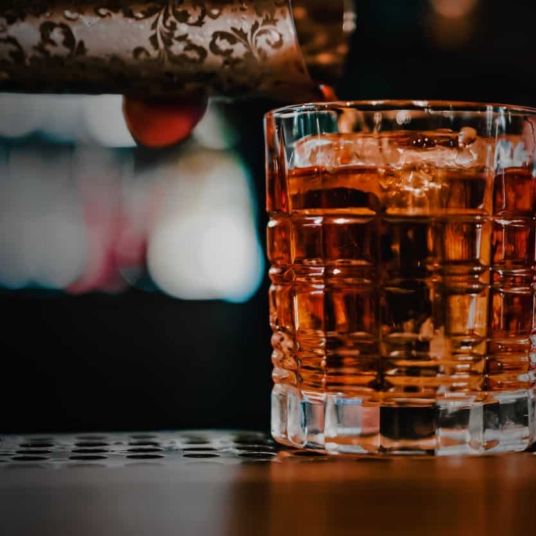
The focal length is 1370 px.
> For this image, is the glass rim less than 60 cm away from the camera?
Yes
> Can you tell if the glass base is closer to the camera than the point at (111, 173)?
Yes
> The point at (58, 325) is further than the point at (422, 286) by how much (cm)? Reply in plain English.
About 12.0 cm further away.
> Find the real distance, not the image one, between the glass rim at (409, 105) and the glass base at (407, 423). (in cm) Reply in plain English.
Looks like 8.7 cm.
